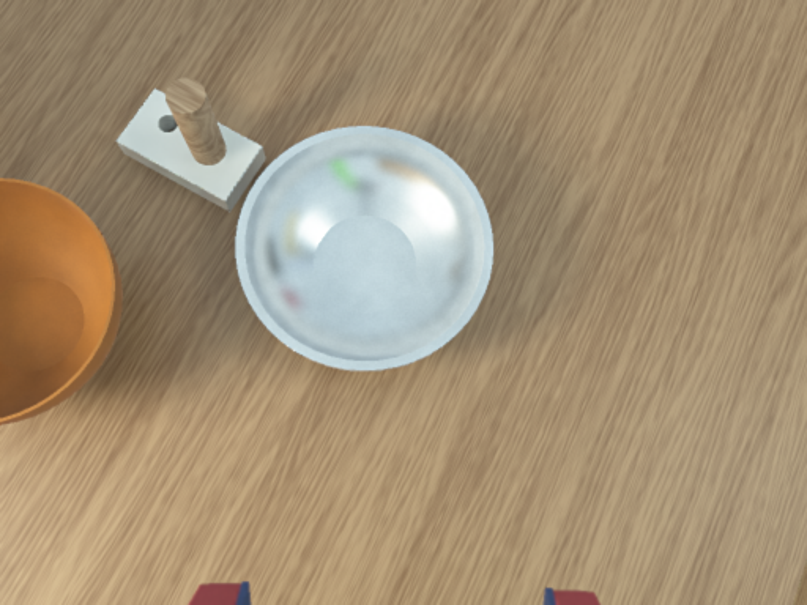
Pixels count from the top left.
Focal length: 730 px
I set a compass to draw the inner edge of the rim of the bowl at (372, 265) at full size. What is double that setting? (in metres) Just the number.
0.108
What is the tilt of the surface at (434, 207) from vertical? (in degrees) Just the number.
53
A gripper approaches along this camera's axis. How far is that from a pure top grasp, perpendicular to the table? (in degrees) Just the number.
15
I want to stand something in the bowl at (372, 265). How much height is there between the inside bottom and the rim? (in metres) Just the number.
0.031
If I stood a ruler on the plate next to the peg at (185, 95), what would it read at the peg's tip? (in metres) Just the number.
0.051
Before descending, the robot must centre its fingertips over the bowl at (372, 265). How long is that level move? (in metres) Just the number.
0.128
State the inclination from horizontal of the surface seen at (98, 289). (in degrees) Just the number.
44
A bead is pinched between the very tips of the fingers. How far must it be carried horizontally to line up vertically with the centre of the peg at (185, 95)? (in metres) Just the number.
0.199
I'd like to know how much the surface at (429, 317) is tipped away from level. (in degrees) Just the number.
37
